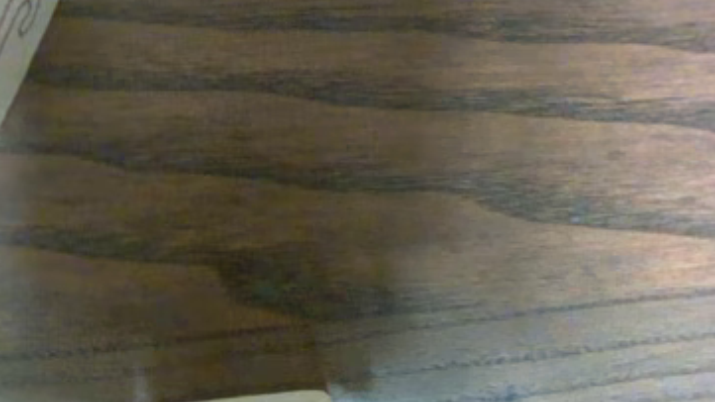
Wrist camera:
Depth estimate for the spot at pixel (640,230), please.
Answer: Maybe 12 centimetres.
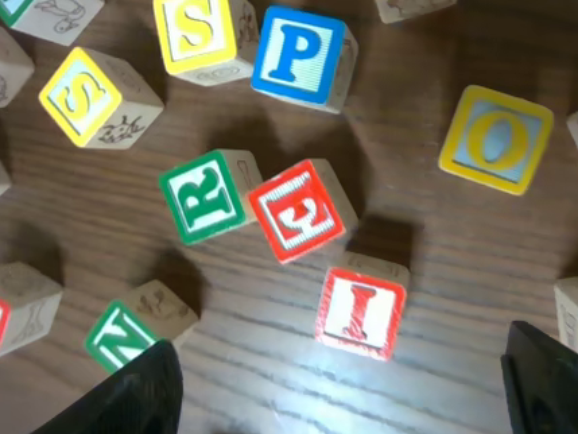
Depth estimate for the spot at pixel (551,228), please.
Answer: Maybe 16 centimetres.
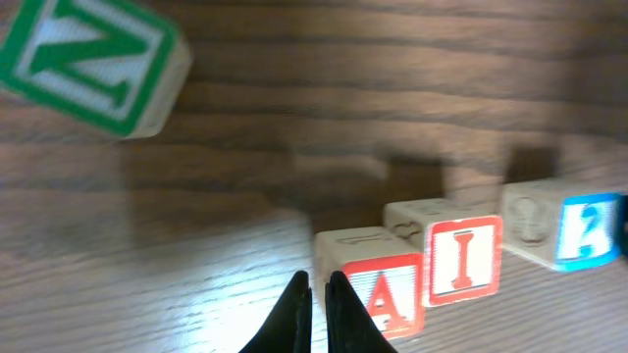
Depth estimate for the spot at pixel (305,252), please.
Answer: Maybe 12 centimetres.
